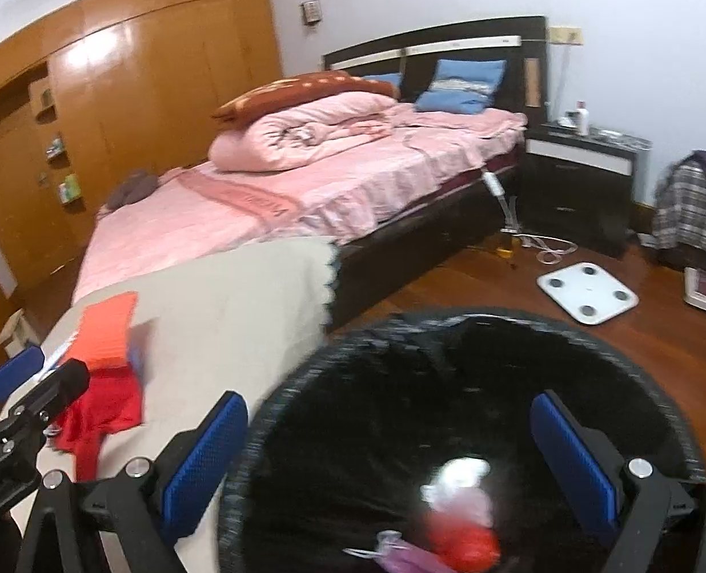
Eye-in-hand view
camera to the surface at (115, 225) distance pls
A. 278.0 centimeters
B. 130.1 centimeters
C. 60.9 centimeters
B
Verify: the surface at (626, 177) has smaller depth from the camera than the surface at (645, 248).
A. Yes
B. No
A
Depth estimate for the surface at (544, 267), please.
A. 62.9 centimeters
B. 33.8 centimeters
C. 117.1 centimeters
C
Checking: how far is the surface at (311, 536) from my camera right now?
A. 6.6 centimeters
B. 11.6 centimeters
C. 20.6 centimeters
C
Out of the surface at (295, 185) and the surface at (303, 13), which is closer in?
A. the surface at (295, 185)
B. the surface at (303, 13)
A
How much is the distance from the surface at (311, 536) to the surface at (295, 185)?
A. 98.9 centimeters
B. 190.5 centimeters
C. 26.7 centimeters
D. 51.4 centimeters
A
